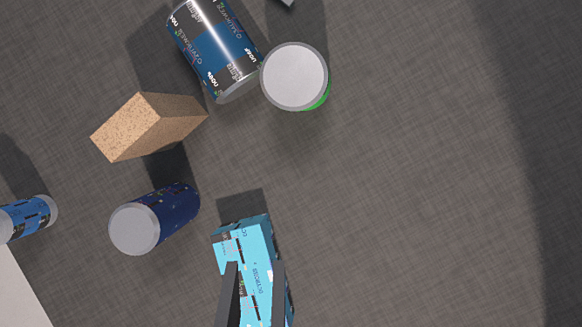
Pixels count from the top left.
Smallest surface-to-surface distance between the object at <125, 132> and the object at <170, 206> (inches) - 1.6 inches
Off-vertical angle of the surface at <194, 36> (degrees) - 75°
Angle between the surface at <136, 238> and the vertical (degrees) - 90°
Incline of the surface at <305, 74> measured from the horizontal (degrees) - 0°
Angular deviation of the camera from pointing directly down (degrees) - 10°
